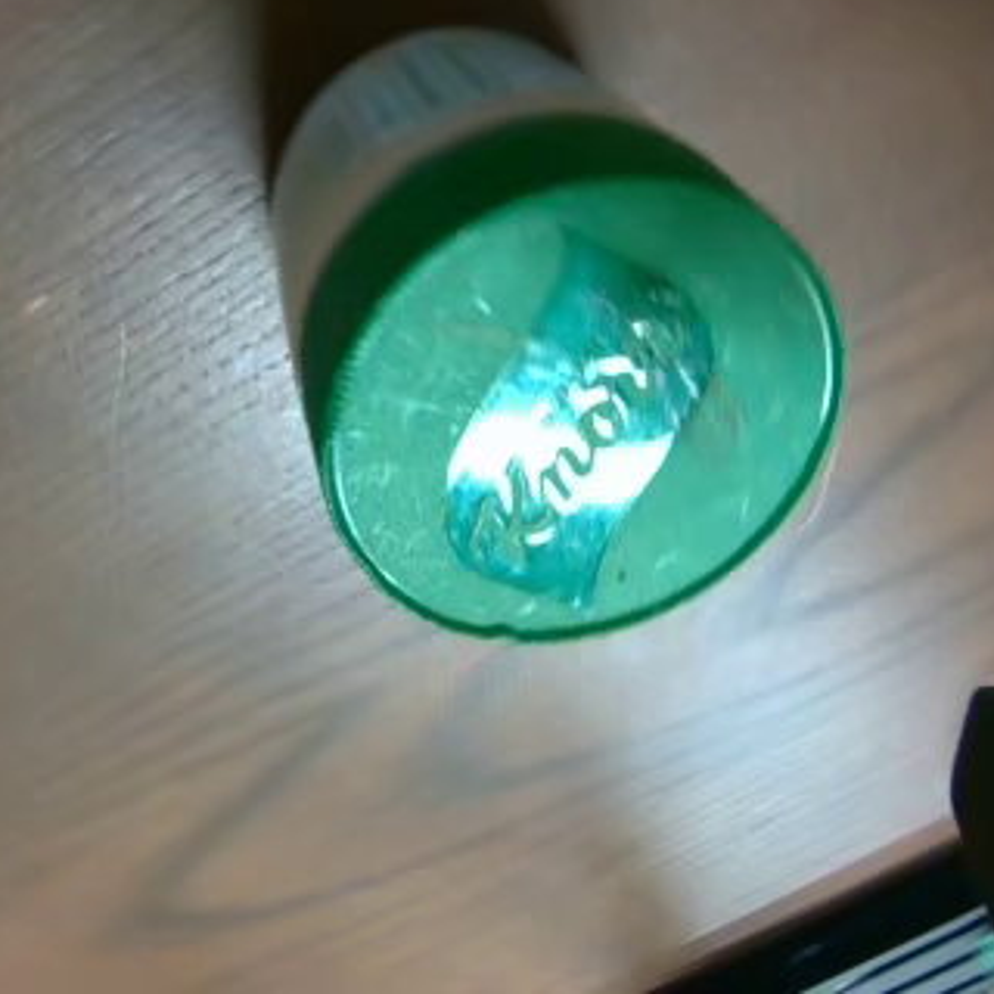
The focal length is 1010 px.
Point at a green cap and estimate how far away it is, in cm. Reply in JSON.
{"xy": [573, 346], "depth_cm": 12.1}
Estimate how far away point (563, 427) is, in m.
0.125
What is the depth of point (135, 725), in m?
0.247
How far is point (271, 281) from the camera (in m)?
0.194
